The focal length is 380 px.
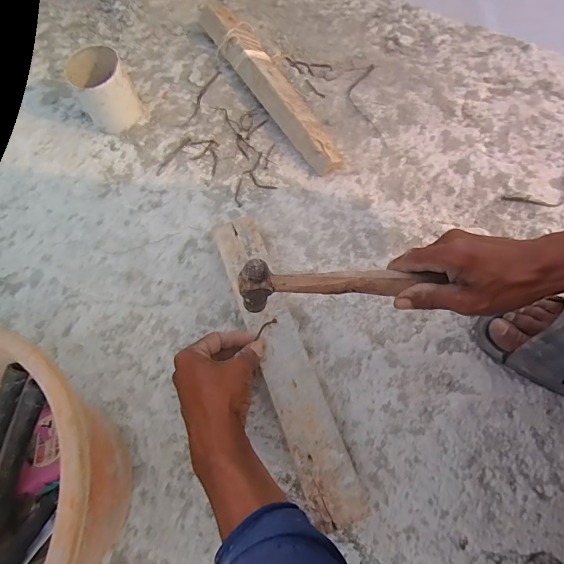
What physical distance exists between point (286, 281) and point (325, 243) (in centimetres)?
18.8

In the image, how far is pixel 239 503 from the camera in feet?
0.869

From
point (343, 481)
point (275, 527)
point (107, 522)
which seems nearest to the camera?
point (275, 527)

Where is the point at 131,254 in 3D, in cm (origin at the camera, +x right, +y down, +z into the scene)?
(-20.1, -3.7, 50.9)

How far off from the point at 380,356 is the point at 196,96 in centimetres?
47.8

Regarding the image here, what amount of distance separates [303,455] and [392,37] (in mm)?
667

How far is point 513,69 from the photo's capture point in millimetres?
616

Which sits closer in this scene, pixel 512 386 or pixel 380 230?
pixel 512 386

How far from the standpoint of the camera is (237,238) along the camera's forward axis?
1.545ft

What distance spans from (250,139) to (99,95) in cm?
21.1

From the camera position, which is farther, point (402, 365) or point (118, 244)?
point (118, 244)

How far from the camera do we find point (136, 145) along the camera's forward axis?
1.861ft

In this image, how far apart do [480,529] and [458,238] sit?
1.013ft

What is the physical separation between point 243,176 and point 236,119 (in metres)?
0.106

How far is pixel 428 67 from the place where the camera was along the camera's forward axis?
617 millimetres

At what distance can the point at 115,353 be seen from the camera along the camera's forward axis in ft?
1.536

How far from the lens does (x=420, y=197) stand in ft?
1.757

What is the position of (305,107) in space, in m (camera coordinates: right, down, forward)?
(0.035, -0.262, 0.570)

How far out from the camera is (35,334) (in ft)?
1.577

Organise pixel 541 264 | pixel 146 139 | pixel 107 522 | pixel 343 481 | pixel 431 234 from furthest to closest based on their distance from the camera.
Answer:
pixel 146 139, pixel 431 234, pixel 343 481, pixel 107 522, pixel 541 264

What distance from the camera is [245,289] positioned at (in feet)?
1.084

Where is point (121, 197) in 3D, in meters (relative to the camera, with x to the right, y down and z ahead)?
(-0.228, -0.120, 0.541)

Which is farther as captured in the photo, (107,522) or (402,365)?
(402,365)
